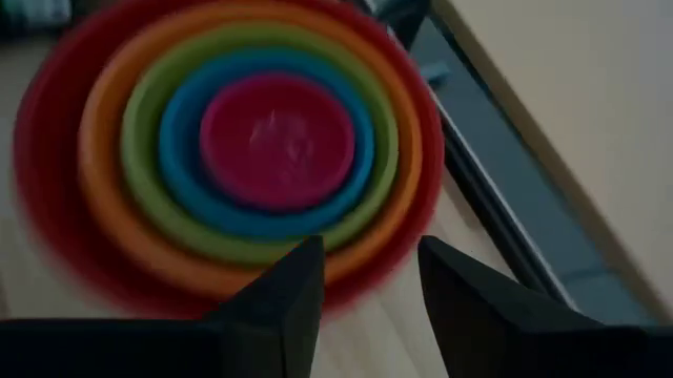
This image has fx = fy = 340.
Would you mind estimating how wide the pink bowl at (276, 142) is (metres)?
0.11 m
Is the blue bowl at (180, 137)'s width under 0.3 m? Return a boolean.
true
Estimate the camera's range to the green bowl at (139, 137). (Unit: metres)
0.22 m
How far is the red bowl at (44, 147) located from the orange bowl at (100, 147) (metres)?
0.03 m
